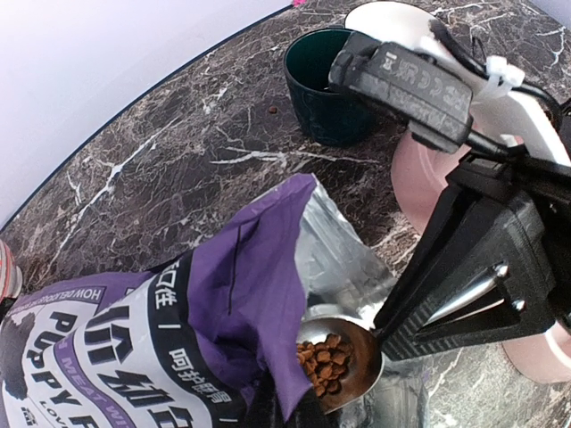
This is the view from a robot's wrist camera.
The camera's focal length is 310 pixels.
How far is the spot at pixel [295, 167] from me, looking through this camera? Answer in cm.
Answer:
That's 29.6 cm.
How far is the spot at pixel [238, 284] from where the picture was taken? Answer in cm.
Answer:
I'd say 12.1 cm.
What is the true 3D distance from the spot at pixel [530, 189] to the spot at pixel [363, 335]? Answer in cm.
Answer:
It's about 9.8 cm.
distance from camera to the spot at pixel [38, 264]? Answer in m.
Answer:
Close to 0.320 m.
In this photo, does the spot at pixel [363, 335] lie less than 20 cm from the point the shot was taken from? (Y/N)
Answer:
Y
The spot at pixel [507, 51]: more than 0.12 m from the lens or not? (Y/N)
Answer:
Y
